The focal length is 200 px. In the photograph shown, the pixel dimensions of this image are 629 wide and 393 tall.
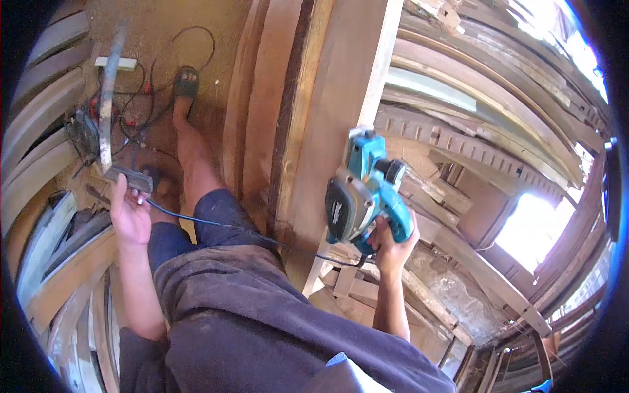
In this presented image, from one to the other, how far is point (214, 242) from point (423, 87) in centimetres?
109.3

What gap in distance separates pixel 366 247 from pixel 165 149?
0.928m

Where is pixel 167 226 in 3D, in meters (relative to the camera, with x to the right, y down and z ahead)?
(-0.440, 0.114, 0.504)

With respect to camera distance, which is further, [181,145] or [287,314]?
[181,145]

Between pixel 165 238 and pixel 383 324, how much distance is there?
624 millimetres

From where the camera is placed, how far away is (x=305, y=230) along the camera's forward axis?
47.9cm

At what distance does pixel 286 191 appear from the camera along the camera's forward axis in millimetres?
493

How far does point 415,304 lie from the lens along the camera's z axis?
5.117 feet

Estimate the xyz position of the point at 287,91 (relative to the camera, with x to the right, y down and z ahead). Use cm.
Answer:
(-4.7, -20.2, 37.6)

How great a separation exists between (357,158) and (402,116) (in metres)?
0.735

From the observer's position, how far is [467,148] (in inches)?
31.73

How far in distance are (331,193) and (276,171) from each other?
0.180 m

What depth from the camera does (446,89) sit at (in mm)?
765

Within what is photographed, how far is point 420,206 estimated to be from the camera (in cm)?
122.0

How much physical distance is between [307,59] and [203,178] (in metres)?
0.376

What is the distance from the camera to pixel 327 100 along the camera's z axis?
0.350m

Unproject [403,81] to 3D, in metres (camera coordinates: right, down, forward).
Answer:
(0.471, -0.546, 0.838)

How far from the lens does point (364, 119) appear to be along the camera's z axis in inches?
12.73

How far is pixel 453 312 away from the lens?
1.365 metres
